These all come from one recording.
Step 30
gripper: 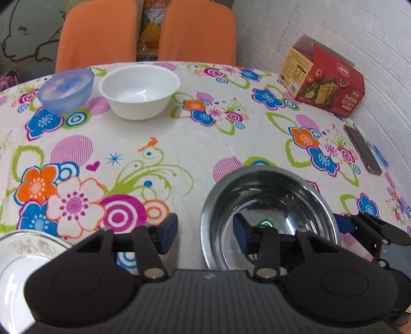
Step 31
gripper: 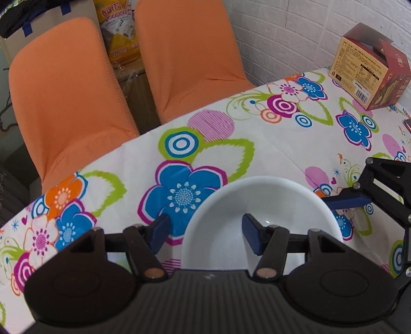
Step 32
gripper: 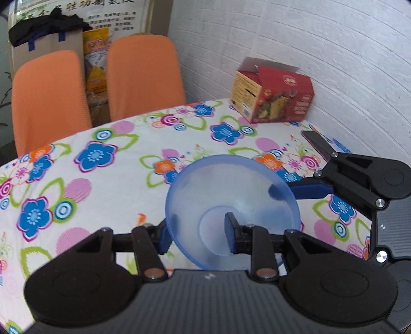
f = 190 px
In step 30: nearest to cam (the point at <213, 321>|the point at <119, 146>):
The point at <213, 321>.
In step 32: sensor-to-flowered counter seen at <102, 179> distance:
28.8 centimetres.
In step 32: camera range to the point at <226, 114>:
51.4 centimetres.
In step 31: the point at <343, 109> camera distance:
27.8 centimetres.
